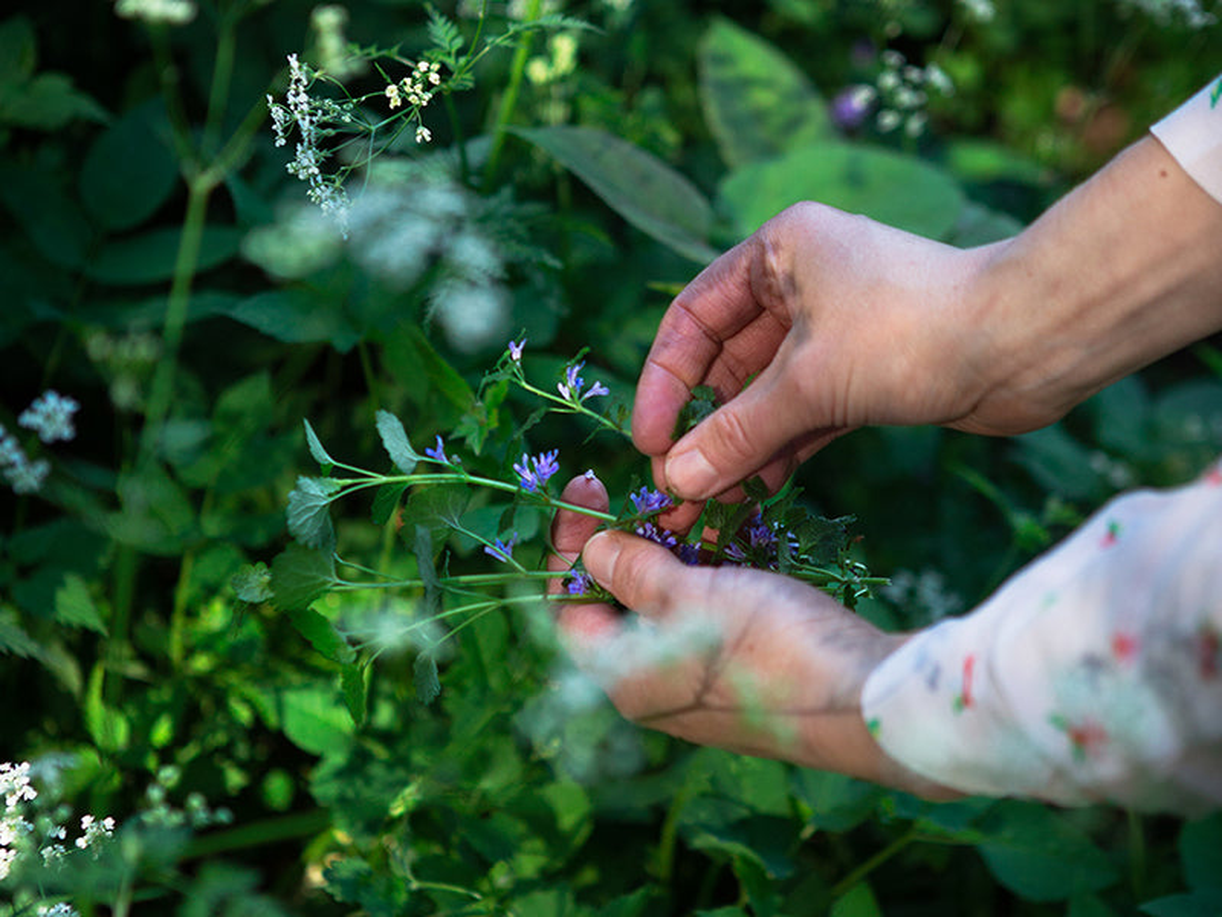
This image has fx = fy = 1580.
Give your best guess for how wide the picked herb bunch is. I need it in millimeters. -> Around 96 millimetres.
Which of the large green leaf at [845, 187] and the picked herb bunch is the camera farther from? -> The large green leaf.
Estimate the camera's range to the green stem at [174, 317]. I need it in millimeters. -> Around 793 millimetres.
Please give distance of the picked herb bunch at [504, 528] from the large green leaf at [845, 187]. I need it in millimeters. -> Around 404 millimetres.
